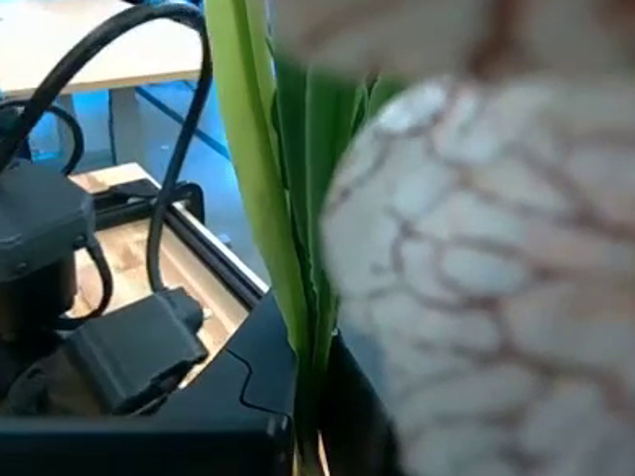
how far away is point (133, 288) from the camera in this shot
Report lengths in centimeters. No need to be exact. 57 cm
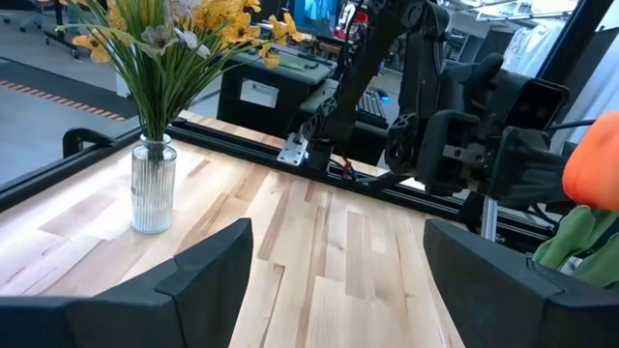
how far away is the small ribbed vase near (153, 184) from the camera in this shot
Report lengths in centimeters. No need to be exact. 39 cm
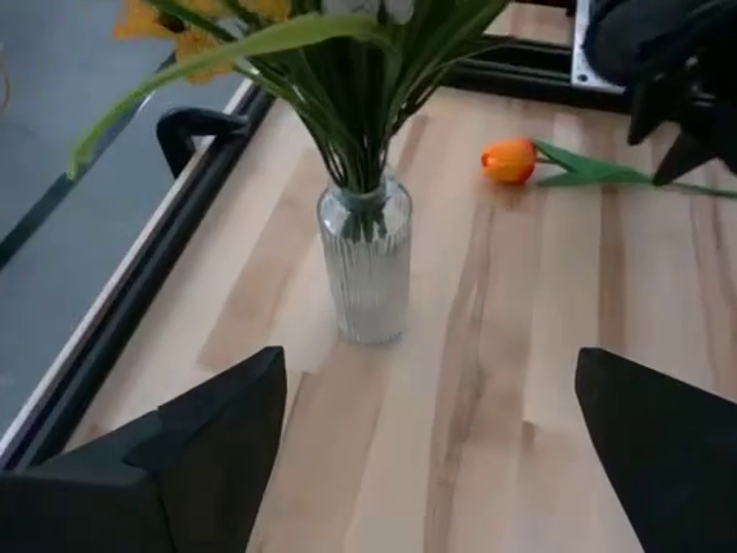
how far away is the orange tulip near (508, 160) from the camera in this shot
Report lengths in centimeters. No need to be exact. 40 cm
